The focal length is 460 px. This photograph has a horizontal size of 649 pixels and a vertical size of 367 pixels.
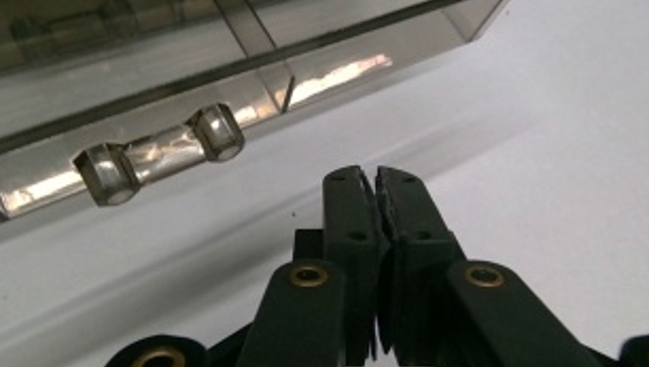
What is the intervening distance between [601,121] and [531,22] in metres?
0.059

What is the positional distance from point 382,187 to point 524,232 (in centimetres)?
9.2

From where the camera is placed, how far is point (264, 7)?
18.9cm

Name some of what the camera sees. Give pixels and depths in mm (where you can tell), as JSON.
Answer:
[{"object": "smoky transparent drawer box", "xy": [151, 45]}, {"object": "lowest drawer", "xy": [206, 109], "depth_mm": 104}, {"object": "clear bar handle", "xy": [162, 149]}]

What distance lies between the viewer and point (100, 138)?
9.4 cm

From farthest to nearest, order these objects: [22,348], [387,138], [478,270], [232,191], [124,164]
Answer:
[387,138]
[232,191]
[22,348]
[124,164]
[478,270]

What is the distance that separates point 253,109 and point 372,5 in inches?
4.31

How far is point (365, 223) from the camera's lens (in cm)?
8.8

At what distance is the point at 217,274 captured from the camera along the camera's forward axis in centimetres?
13.9

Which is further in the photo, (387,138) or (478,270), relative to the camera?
(387,138)

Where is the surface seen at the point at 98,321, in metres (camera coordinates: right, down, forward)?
(-0.062, 0.038, 0.127)

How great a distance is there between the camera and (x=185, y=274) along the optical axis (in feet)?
0.450

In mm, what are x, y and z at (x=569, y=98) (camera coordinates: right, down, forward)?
(109, -38, 203)

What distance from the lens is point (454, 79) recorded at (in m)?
0.194

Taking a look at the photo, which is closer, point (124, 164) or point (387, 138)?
point (124, 164)

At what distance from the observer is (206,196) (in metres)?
0.149

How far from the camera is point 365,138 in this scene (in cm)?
17.1

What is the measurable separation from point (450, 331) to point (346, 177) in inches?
1.77
